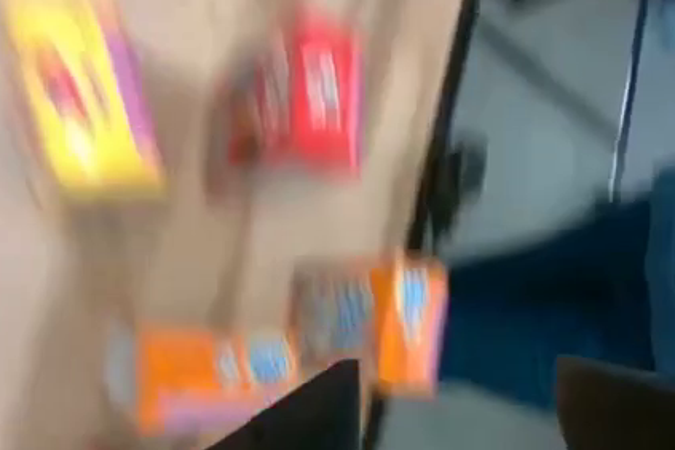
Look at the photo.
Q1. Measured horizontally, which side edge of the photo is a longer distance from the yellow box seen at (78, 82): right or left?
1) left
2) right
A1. 2)

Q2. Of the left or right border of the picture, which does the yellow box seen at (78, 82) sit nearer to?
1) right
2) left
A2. 2)

